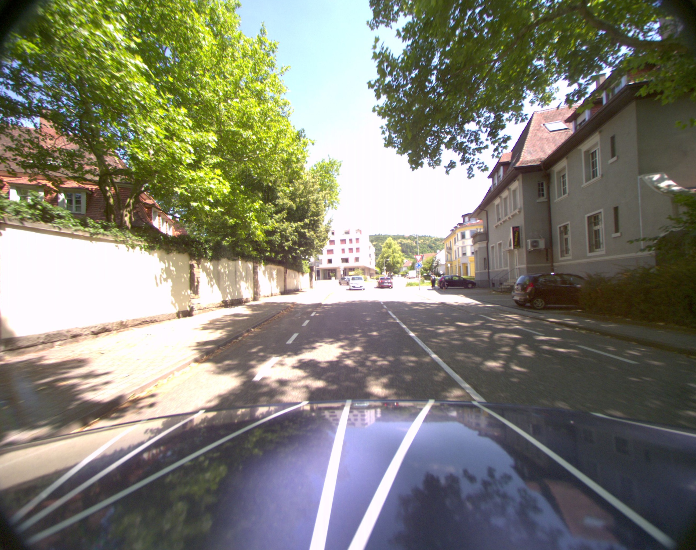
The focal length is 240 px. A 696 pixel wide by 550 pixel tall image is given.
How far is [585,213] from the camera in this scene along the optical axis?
12977 millimetres

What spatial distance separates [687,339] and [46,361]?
1338 centimetres

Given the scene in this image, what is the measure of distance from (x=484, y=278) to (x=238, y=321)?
2390 centimetres

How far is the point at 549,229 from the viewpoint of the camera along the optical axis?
1614 cm

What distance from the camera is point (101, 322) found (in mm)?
6249

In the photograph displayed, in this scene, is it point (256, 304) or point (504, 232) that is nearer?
point (256, 304)

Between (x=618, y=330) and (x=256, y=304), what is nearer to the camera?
(x=618, y=330)

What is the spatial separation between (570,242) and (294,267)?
19712mm

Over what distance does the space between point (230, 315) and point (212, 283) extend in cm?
186

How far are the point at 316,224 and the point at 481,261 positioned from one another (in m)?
17.5

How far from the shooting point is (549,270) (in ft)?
52.9

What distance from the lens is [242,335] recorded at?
6.83m

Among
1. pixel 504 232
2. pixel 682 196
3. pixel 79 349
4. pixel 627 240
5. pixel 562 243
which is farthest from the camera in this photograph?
pixel 504 232

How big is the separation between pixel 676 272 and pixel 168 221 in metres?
29.8

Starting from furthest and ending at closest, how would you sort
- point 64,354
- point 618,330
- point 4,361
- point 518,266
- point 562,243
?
point 518,266 > point 562,243 > point 618,330 > point 64,354 > point 4,361

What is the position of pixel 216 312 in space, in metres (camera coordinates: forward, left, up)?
(11.04, 6.01, -1.56)

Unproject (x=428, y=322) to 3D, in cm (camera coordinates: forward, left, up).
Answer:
(856, -279, -158)

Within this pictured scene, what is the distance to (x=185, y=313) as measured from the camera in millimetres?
9162

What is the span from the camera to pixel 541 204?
16.3 m

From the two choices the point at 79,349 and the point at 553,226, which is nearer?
the point at 79,349

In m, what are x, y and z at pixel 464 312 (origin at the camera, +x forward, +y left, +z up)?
(10.73, -5.07, -1.54)

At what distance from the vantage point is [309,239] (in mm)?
18789

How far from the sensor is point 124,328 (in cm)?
677
